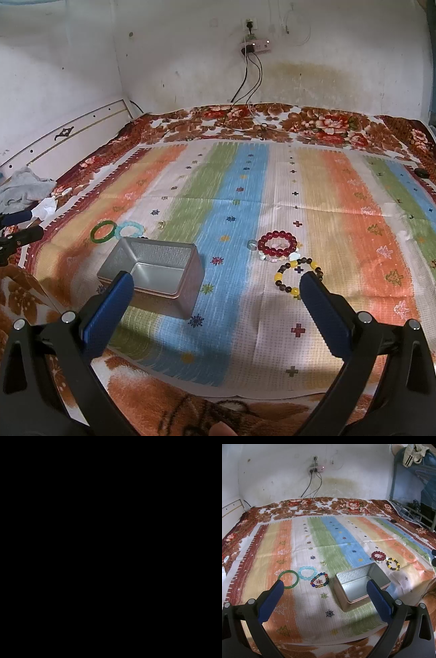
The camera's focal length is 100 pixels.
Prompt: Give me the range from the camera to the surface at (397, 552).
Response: 490 mm

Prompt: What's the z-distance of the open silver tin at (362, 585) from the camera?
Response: 317 mm

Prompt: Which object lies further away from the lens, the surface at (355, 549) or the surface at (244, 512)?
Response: The surface at (244, 512)

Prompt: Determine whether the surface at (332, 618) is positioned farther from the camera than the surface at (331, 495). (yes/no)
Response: No

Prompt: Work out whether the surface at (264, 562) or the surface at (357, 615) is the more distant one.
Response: The surface at (264, 562)

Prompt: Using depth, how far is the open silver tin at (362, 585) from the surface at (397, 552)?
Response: 352 mm

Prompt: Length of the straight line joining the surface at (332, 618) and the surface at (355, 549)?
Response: 341 mm

